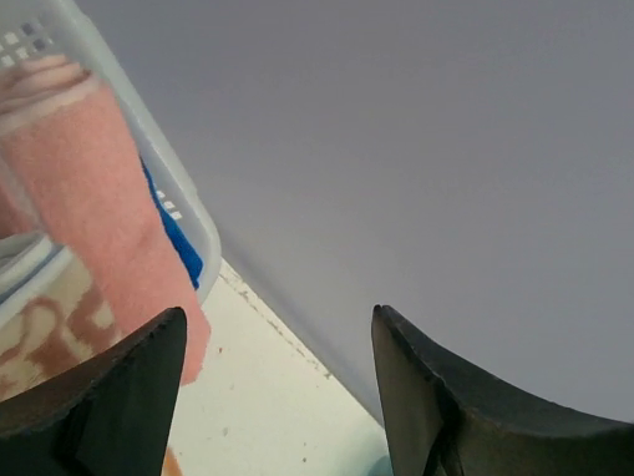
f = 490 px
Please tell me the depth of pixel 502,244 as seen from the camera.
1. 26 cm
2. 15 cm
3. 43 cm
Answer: 3
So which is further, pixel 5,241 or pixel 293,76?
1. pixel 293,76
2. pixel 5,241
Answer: 1
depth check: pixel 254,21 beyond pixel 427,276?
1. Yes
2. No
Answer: 2
